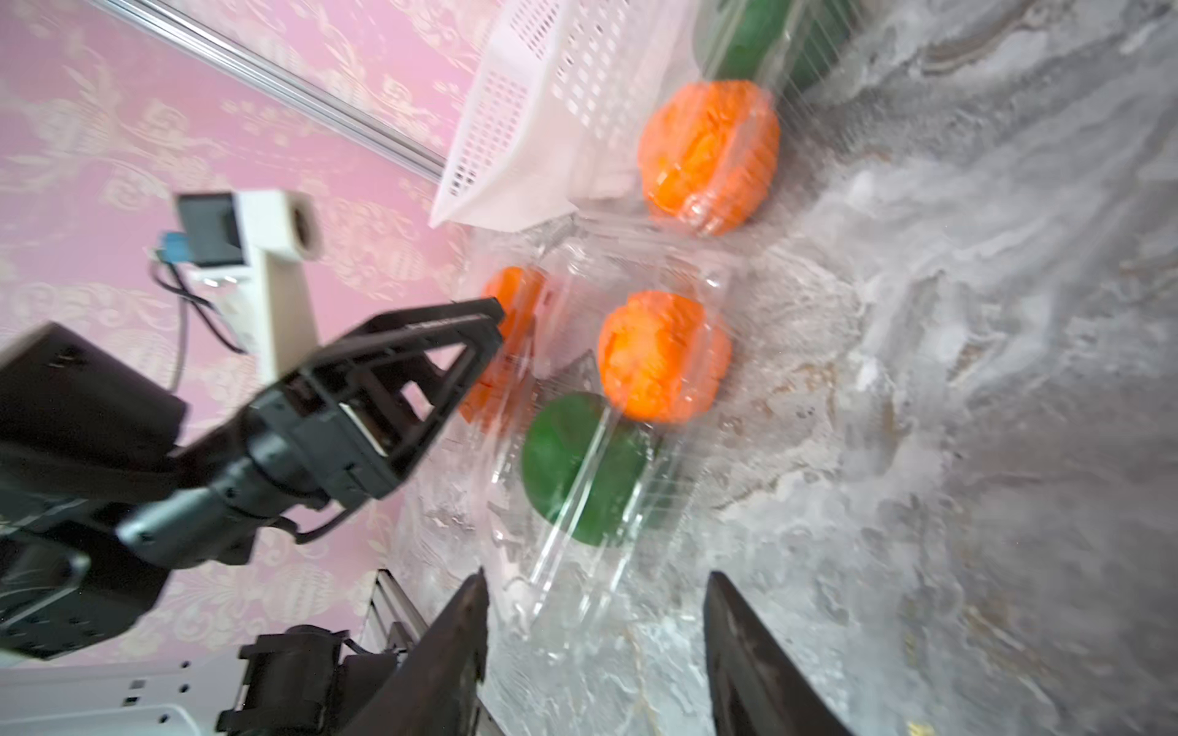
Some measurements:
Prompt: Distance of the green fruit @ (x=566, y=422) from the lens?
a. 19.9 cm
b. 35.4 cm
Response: a. 19.9 cm

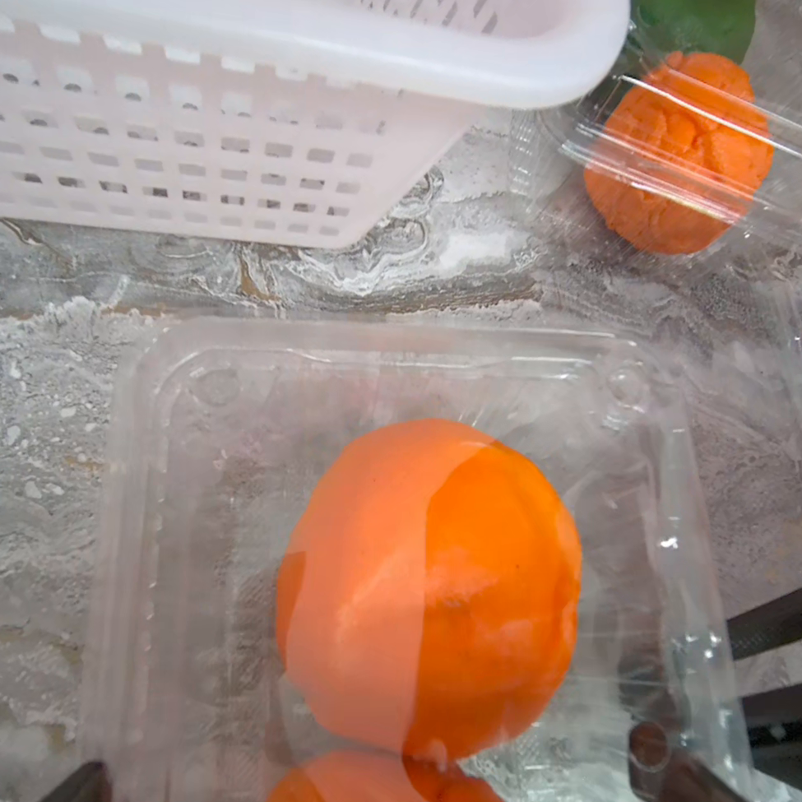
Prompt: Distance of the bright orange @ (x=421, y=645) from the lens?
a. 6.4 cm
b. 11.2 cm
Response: b. 11.2 cm

